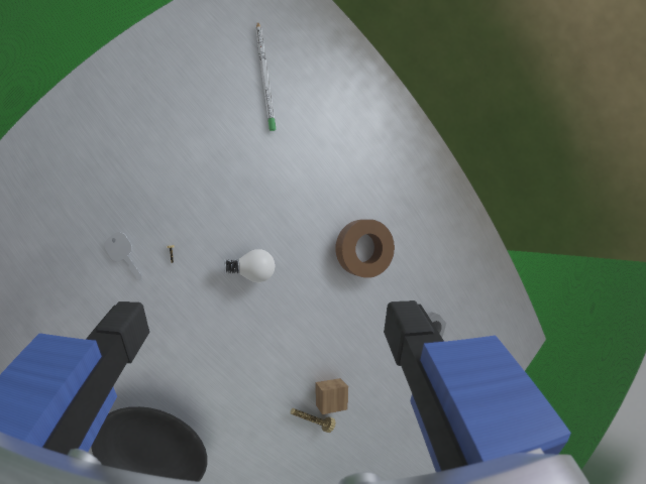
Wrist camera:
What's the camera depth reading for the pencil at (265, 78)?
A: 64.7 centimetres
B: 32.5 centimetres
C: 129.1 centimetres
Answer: B
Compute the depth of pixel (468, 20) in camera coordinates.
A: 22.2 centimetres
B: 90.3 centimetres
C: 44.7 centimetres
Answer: C
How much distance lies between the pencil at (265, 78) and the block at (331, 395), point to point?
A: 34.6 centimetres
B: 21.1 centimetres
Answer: A
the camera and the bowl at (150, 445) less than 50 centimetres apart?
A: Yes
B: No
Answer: A
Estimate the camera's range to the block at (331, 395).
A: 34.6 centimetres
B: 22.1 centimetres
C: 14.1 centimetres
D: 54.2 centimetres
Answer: A
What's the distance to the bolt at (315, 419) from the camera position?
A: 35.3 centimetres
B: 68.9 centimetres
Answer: A
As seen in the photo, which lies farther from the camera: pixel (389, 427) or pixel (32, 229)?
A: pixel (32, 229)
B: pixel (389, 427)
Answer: B
